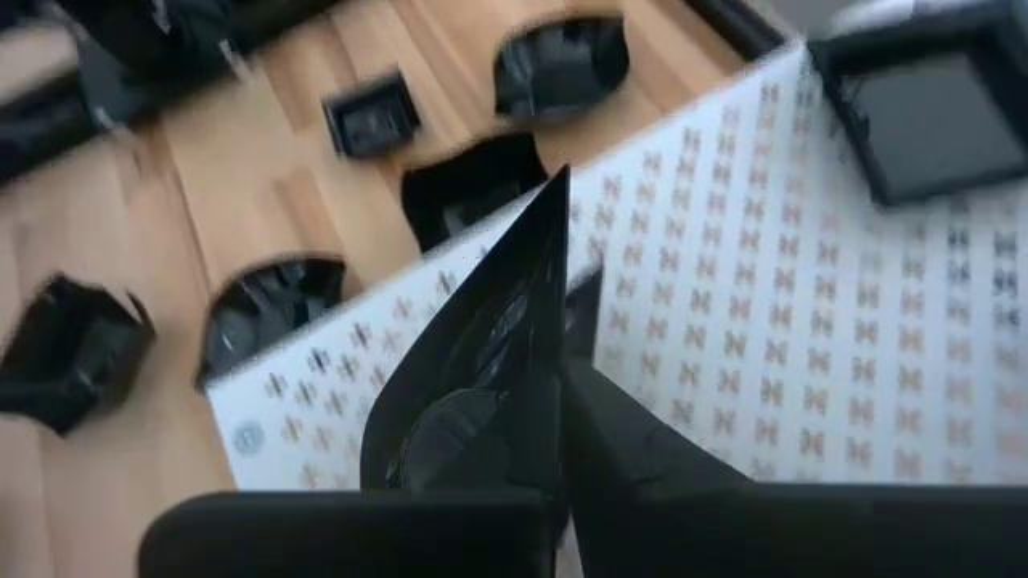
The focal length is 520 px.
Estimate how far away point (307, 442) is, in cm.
16.2
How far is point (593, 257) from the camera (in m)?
0.169
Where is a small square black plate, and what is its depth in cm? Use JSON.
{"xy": [373, 119], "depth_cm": 36.6}
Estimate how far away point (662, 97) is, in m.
0.348
